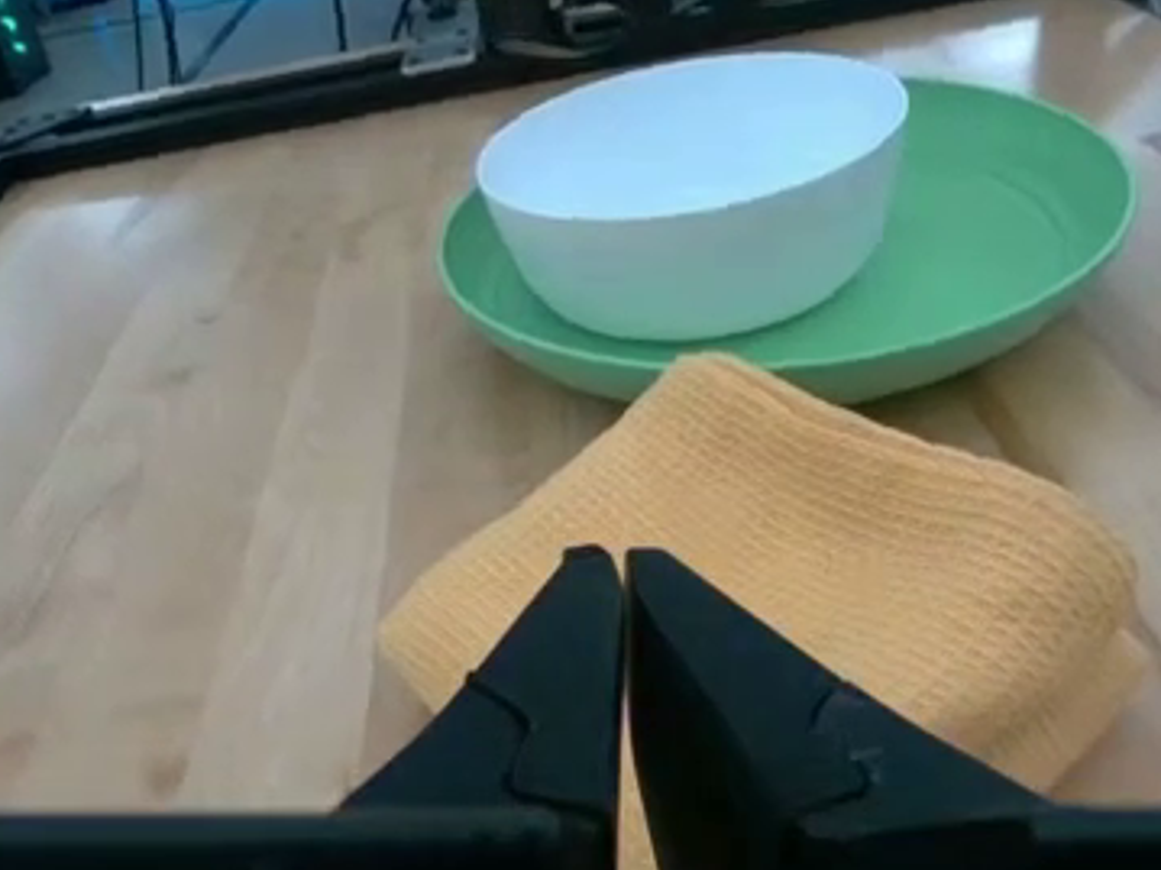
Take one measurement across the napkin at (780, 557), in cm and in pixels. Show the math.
Actual size: about 13.9 cm
Edges: (498, 520), (1133, 605)
Size in pixels = sqrt((1133 - 498)^2 + (605 - 520)^2) = 641 px
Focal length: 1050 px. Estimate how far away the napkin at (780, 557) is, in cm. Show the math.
Depth = focal length * actual size / size in pixels = 1050 * 13.9 / 641 = 22.8 cm
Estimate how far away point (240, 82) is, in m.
0.775
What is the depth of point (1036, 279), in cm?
35.2
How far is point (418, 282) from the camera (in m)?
0.474
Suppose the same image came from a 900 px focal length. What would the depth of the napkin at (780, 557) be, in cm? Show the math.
Depth = focal length * actual size / size in pixels = 900 * 13.9 / 641 = 19.5 cm
